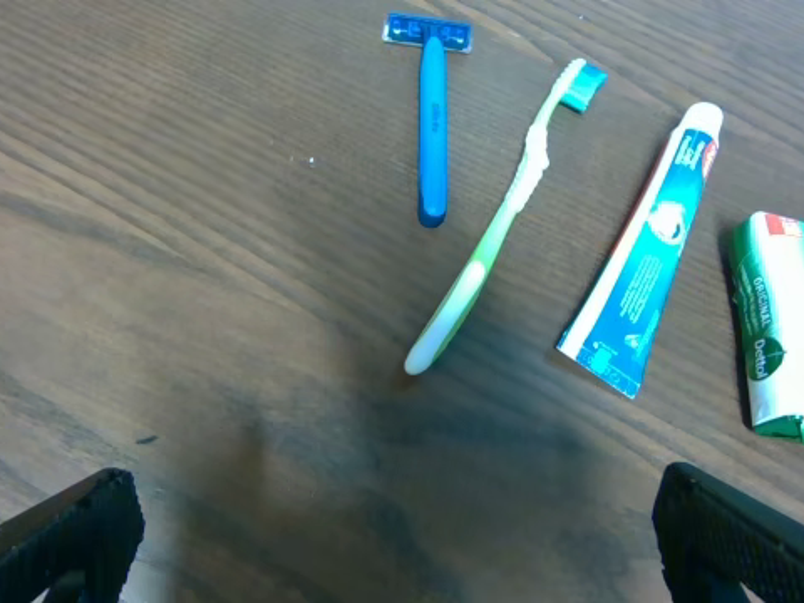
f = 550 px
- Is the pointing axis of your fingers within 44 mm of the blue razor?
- nope
